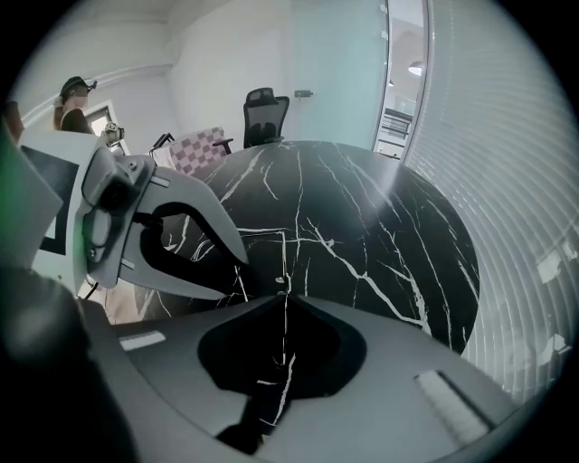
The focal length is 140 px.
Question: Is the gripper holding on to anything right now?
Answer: No, the gripper doesn't appear to be holding anything.

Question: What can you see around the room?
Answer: I can see a dark round table with white veins, a black office chair, a checkered seat or cushion, a glass door, window blinds, a person in a cap and parts of gripper hardware.

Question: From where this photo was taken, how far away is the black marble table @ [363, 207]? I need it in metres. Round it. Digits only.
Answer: 0.24

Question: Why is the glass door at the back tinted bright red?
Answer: It isn't red; the glass door has a pale blue-green tint.

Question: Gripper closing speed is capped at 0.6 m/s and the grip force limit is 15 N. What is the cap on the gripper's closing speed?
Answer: 0.6 m/s

